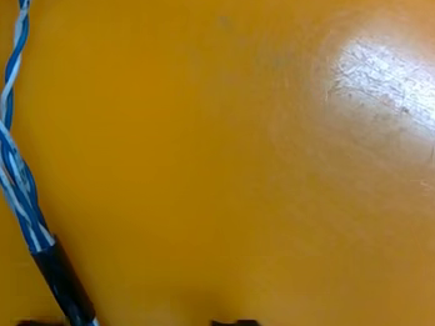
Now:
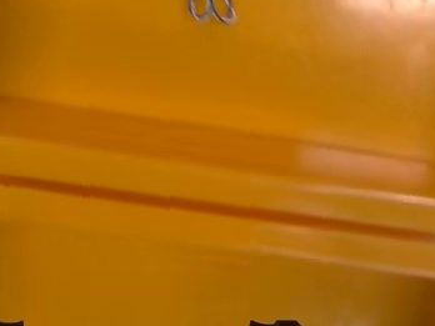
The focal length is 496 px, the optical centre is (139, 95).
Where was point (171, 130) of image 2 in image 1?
out of view
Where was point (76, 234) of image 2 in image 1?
out of view
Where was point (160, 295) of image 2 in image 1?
out of view
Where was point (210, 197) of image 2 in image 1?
out of view
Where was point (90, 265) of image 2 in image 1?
out of view
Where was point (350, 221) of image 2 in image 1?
out of view
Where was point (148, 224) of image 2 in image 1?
out of view
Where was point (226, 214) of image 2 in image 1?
out of view
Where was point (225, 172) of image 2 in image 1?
out of view
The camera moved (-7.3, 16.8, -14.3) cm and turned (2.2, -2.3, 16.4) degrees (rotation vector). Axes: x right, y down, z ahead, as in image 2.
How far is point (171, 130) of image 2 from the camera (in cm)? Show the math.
In image 1: out of view, so can't triangulate
Estimated depth ≈ 24.3 cm
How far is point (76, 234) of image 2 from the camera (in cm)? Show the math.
In image 1: out of view, so can't triangulate
Estimated depth ≈ 26.0 cm
